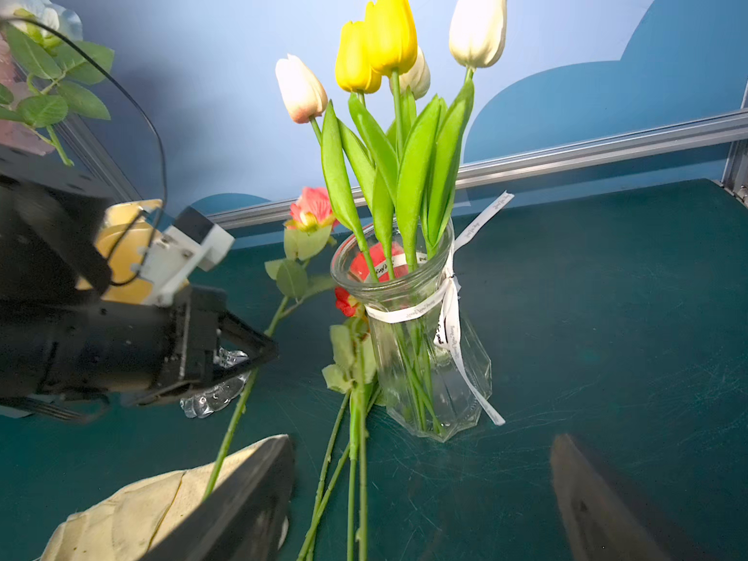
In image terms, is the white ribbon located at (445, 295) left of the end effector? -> no
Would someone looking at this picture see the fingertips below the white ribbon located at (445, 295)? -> yes
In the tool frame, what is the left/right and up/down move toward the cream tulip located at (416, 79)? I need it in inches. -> left by 0.1 and up by 4.0
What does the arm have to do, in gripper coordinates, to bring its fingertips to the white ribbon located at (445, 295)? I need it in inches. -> right by 0.9, down by 1.6 and forward by 6.3
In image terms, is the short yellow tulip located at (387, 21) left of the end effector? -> yes
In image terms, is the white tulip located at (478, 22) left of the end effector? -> no
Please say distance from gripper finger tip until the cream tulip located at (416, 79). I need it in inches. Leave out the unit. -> 9.3
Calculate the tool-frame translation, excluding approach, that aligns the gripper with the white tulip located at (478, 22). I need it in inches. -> right by 1.4 and up by 4.9
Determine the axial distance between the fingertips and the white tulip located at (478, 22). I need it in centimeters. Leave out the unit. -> 16.8
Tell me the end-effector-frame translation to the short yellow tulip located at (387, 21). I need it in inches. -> left by 0.8, up by 5.1 and forward by 7.4
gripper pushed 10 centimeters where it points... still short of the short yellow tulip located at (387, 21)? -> yes
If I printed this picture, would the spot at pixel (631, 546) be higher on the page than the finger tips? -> no
